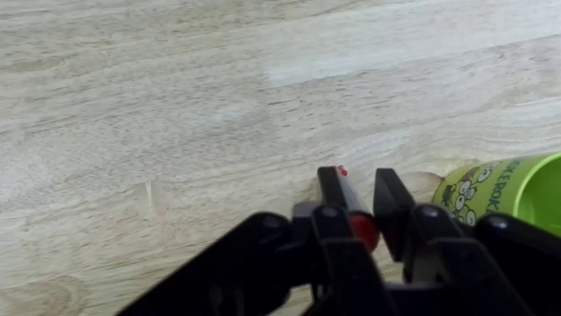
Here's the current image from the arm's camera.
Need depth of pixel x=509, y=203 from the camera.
About 0.226 metres from the camera.
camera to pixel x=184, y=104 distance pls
It's 0.302 metres away.
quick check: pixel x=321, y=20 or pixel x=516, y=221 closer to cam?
It's pixel x=516, y=221.
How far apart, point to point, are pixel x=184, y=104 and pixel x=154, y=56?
About 0.042 metres apart.
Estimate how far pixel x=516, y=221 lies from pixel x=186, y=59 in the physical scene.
0.251 metres
